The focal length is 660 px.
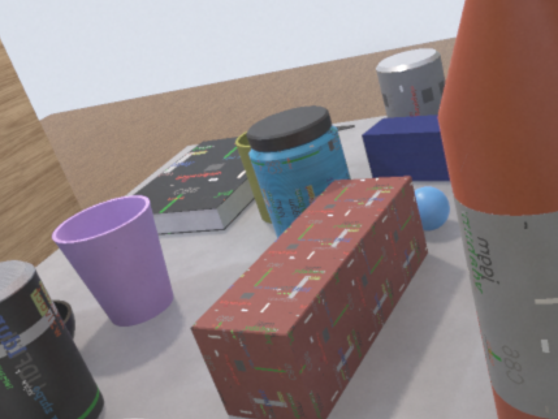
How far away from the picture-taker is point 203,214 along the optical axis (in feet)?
2.394

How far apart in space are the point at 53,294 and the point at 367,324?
0.385m

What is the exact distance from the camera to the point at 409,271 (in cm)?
51.4

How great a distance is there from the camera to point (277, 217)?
23.25 inches

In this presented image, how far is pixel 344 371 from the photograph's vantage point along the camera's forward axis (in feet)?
1.391

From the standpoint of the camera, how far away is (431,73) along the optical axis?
27.82 inches

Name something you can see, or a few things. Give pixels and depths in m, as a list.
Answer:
- ball (432, 207): 0.561 m
- box (314, 303): 0.396 m
- jar (295, 160): 0.554 m
- cup (119, 258): 0.559 m

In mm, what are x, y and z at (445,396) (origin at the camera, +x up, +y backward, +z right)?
(-114, -390, 101)

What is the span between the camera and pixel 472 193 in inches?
10.54

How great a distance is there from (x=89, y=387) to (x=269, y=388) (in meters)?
0.145

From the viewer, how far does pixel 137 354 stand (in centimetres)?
54.6

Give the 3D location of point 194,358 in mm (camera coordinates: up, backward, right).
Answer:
(-115, -515, -64)

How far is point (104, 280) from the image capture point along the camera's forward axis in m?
0.567

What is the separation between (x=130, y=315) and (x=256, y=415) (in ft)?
0.667
